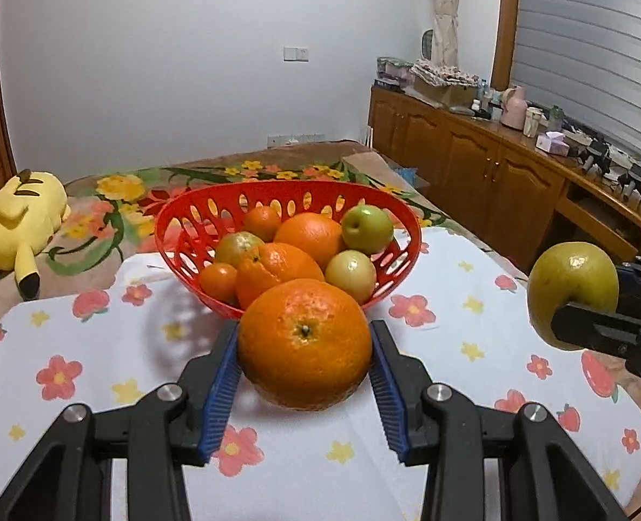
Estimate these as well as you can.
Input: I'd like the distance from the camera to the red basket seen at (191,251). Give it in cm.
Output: It's 32.3 cm away.
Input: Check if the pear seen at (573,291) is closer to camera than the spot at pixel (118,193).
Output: yes
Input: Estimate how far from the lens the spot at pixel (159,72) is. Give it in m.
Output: It's roughly 1.532 m from the lens.
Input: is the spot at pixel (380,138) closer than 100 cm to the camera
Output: no
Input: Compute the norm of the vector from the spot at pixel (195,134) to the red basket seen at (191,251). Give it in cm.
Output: Estimated: 184.7 cm.
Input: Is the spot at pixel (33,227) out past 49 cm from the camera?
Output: yes
